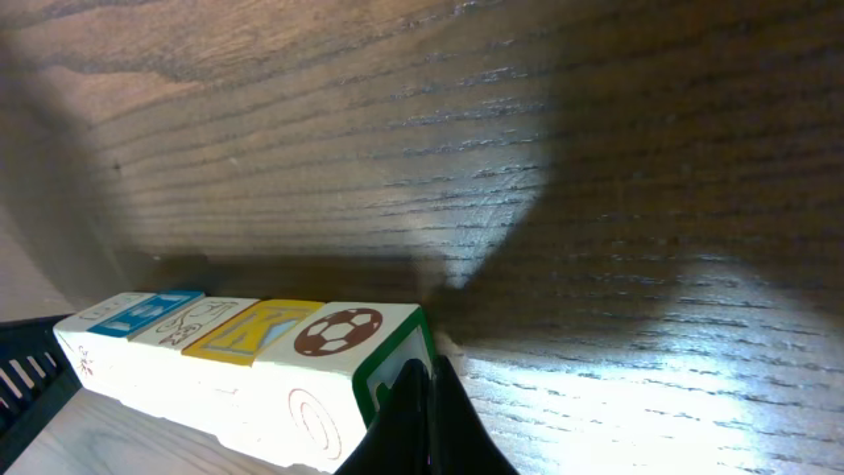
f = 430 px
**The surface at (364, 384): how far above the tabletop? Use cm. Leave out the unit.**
2.6

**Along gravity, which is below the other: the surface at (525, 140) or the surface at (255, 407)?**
surface at (525, 140)

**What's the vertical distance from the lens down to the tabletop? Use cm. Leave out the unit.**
7.8

